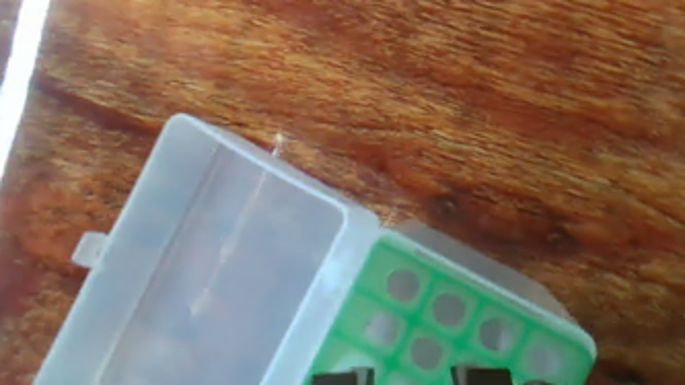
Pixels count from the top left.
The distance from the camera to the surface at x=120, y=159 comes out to four hundred twenty-six millimetres.
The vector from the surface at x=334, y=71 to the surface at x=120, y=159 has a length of one hundred four millimetres.
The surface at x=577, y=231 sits three hundred ninety-four millimetres from the camera.
